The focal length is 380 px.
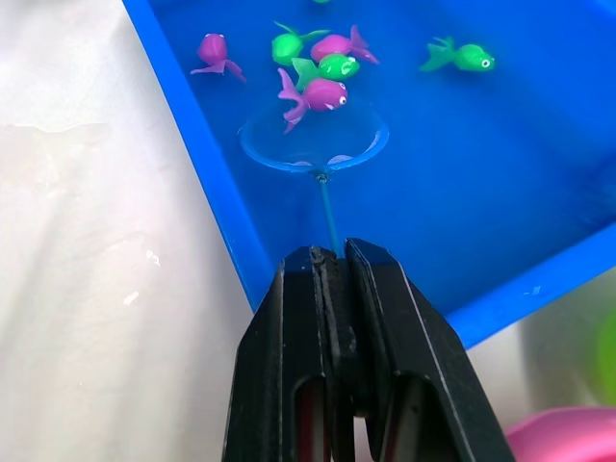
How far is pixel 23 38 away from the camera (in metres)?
0.298

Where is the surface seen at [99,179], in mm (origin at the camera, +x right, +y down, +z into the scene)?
(-126, -29, 228)

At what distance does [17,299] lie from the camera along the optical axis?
0.633 feet

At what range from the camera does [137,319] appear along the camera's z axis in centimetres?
18.6

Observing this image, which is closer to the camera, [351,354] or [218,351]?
[351,354]

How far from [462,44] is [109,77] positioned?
0.242 metres

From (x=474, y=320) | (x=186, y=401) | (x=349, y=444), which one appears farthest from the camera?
(x=186, y=401)

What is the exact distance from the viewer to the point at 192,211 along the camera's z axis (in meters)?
0.214

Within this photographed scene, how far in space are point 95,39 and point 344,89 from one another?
222mm

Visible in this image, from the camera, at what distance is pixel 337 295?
0.072 m

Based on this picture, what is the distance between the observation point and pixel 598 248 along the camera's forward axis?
0.112m

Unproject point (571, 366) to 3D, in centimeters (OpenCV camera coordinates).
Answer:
(11.2, 5.9, 15.6)

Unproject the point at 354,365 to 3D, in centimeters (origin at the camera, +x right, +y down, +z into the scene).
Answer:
(0.8, 2.3, 6.2)

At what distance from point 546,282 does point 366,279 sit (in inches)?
2.66

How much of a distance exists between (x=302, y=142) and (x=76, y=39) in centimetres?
22.7

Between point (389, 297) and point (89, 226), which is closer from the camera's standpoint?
point (389, 297)

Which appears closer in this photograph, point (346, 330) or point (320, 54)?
point (346, 330)

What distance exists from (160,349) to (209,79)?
164 millimetres

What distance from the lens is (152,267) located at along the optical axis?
7.84 inches

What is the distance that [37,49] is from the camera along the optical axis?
291 mm

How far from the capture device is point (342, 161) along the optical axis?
177 mm

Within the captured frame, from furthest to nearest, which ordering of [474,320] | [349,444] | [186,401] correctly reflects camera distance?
1. [186,401]
2. [474,320]
3. [349,444]

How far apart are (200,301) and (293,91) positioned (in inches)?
4.80
